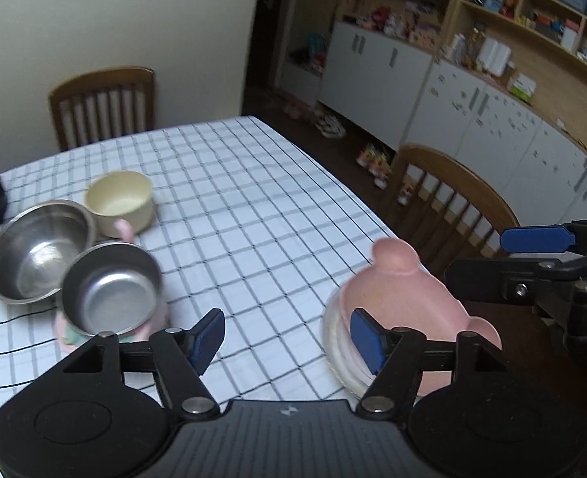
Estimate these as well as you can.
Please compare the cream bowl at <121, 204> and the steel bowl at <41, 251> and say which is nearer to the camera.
The steel bowl.
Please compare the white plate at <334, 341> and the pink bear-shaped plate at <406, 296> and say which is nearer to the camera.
The white plate.
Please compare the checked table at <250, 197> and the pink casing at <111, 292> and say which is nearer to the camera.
The pink casing.
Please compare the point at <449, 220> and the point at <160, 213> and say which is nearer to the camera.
The point at <160, 213>.
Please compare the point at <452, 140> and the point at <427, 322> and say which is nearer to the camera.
The point at <427, 322>.
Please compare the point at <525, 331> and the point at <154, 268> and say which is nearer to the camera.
The point at <154, 268>.
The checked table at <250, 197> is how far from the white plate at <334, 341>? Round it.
30 centimetres.
